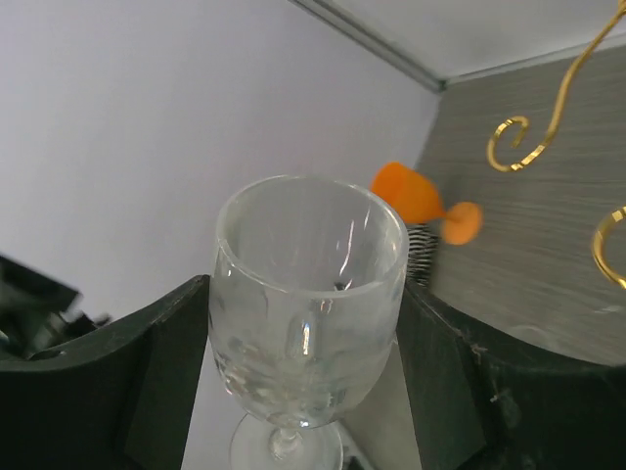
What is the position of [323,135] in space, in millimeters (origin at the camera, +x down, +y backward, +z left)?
(-209, -773, -31)

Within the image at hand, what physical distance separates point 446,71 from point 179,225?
59.7cm

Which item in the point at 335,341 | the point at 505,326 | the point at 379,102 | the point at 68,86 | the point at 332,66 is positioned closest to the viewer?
the point at 335,341

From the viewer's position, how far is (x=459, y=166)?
26.67 inches

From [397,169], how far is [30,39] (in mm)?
588

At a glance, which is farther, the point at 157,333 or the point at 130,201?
the point at 130,201

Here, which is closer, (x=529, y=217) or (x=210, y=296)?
(x=210, y=296)

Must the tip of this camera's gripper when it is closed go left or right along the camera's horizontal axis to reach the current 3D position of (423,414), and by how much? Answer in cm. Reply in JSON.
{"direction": "right", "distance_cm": 3.7}

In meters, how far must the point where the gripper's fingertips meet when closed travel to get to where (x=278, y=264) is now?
0.019

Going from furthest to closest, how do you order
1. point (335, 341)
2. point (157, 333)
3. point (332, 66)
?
point (332, 66), point (335, 341), point (157, 333)

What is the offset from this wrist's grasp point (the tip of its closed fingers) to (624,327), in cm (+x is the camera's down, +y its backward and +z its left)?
(7.4, -24.7, -33.2)

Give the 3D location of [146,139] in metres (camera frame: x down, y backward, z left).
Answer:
(-0.172, -0.657, 0.278)

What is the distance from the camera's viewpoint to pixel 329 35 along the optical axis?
0.735 metres

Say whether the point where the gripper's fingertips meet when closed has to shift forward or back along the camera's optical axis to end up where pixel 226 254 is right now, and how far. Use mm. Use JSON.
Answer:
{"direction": "back", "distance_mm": 26}

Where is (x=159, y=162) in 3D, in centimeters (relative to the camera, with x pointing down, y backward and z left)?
(-13.6, -67.2, 25.9)

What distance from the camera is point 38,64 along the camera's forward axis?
58.5 cm

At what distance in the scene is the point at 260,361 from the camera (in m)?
0.126

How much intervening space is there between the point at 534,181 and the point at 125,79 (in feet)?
2.142

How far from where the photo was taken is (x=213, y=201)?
2.361ft

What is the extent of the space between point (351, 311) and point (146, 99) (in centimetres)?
65.3

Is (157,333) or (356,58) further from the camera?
(356,58)

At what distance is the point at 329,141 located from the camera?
780 mm

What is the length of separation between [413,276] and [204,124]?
17.97 inches

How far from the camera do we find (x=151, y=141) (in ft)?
2.166

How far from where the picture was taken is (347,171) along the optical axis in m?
0.808

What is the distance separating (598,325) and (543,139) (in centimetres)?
26.6

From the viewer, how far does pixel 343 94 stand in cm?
77.1
